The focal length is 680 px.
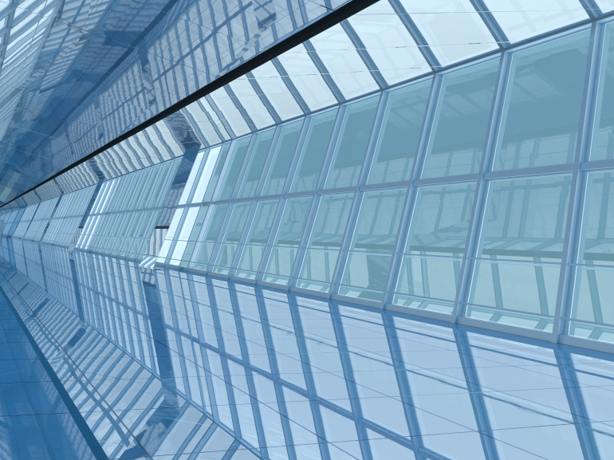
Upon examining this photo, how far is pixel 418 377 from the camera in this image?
21.1ft

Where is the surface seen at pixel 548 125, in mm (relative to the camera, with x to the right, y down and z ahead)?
(17602, -7463, 50034)

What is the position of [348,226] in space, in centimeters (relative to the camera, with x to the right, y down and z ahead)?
(86, -12, 1494)

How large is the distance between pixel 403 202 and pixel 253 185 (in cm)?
917

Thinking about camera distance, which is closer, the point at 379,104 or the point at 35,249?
the point at 379,104

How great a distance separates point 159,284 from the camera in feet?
54.2

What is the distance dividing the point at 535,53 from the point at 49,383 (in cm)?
5094

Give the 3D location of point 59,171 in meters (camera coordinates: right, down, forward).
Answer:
(-10.85, -2.46, 29.89)

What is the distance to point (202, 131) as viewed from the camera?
19.7 metres

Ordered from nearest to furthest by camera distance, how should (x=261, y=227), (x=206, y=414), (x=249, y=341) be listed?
1. (x=206, y=414)
2. (x=249, y=341)
3. (x=261, y=227)

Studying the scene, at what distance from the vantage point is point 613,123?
52017 mm

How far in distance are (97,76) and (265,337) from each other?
21.8 ft

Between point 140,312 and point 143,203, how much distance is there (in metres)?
46.0

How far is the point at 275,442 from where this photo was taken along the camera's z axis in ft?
13.9

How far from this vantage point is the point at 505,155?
1890 inches

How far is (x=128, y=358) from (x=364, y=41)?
16.7ft

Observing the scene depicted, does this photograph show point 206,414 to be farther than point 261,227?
No

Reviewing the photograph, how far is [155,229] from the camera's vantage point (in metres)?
25.5

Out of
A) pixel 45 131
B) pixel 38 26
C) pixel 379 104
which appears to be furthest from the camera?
pixel 45 131

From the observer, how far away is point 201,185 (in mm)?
24421

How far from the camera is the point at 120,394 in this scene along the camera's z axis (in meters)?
5.16

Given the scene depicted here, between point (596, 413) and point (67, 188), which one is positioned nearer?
point (596, 413)

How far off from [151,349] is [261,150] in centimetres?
3507
